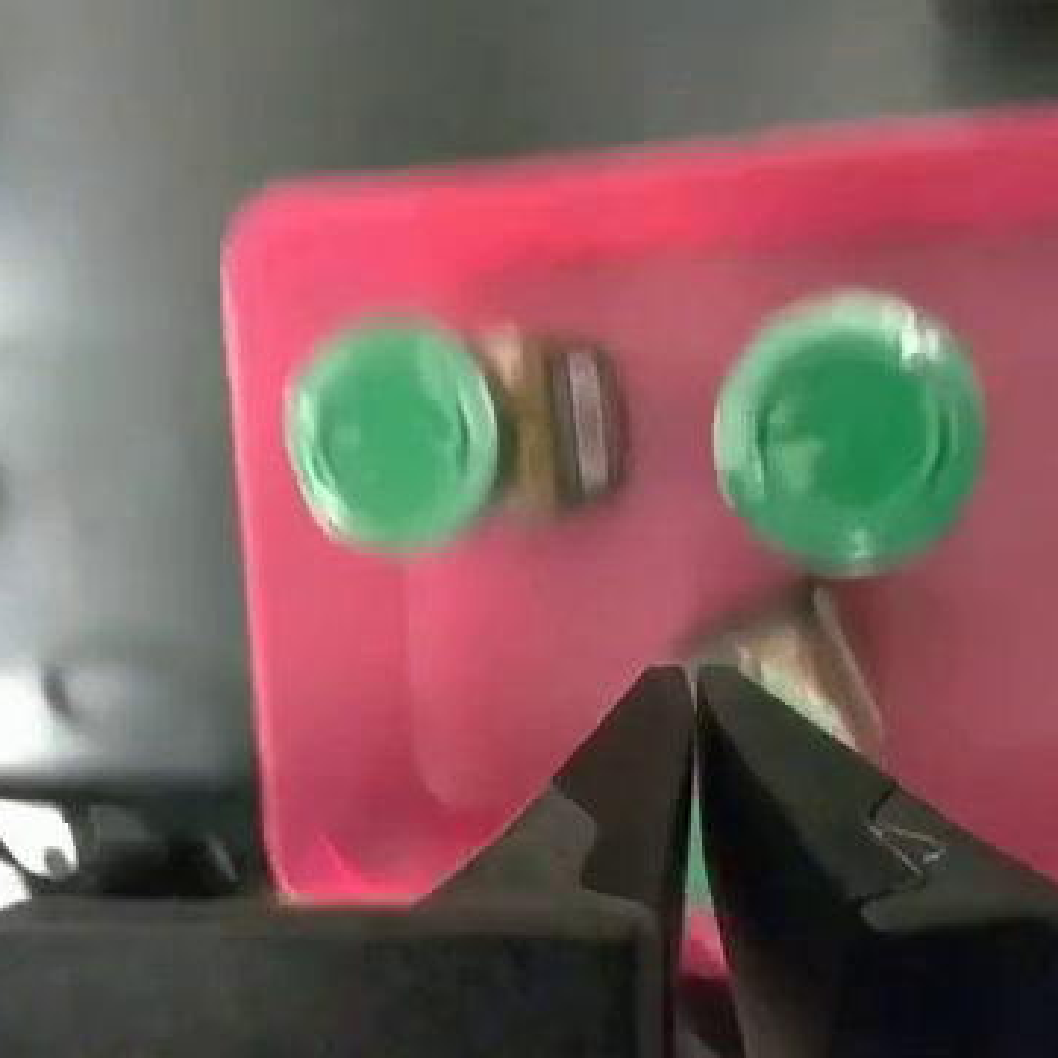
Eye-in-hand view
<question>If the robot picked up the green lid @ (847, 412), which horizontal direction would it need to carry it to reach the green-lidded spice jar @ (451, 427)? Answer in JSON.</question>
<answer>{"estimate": "left"}</answer>
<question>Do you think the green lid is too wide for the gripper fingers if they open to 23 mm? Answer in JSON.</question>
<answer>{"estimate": true}</answer>
